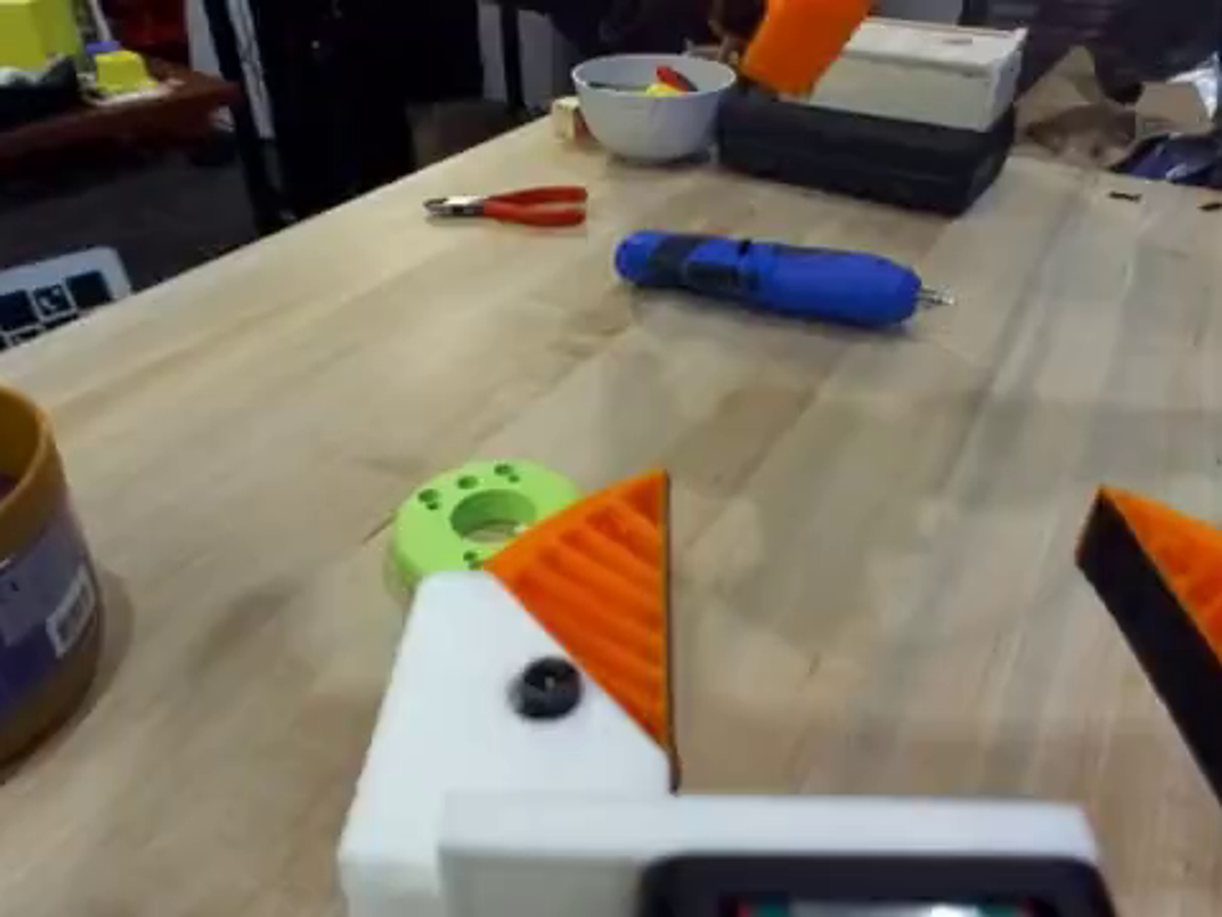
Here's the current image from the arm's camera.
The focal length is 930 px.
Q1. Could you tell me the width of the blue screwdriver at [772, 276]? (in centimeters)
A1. 4.6 cm

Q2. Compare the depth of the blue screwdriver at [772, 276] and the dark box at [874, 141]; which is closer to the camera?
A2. The blue screwdriver

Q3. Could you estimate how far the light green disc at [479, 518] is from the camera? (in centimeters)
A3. 43.6 cm

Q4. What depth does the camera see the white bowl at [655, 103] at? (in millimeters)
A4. 804 mm

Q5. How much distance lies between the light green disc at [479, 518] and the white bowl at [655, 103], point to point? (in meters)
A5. 0.507 m

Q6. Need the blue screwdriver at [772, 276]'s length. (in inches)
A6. 8.9 in

